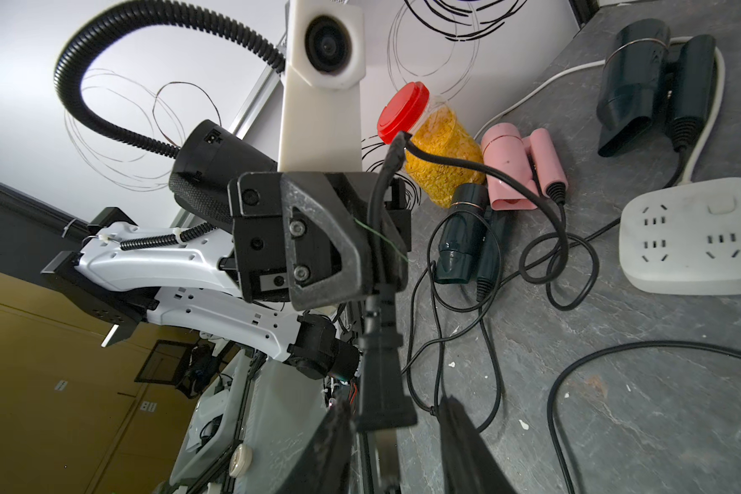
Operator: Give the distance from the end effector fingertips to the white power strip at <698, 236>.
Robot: Approximately 12.4 inches
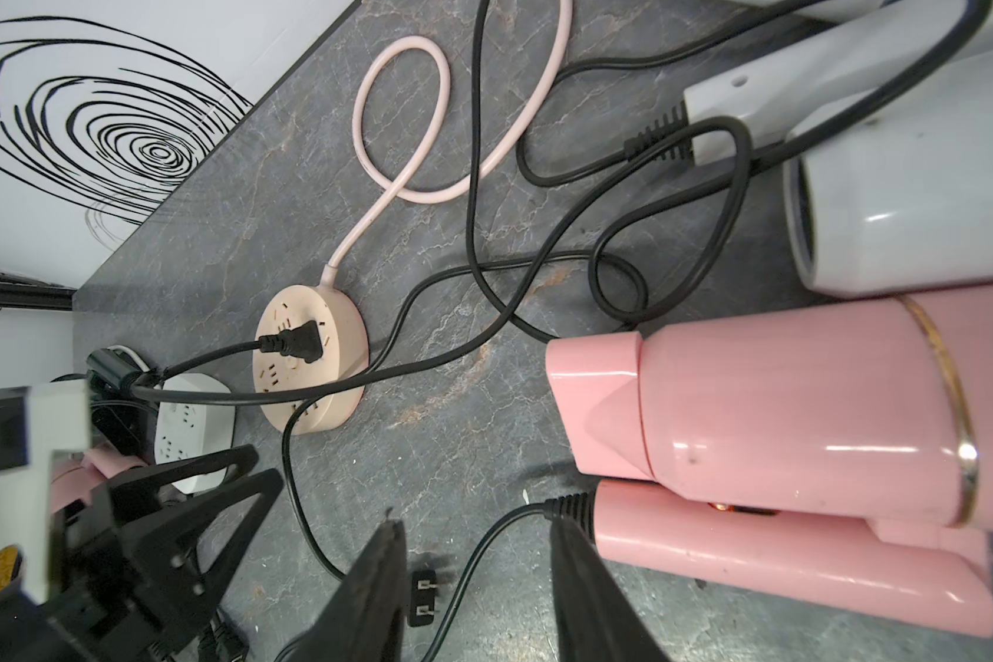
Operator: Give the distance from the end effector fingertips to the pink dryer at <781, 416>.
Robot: Approximately 4.0 inches
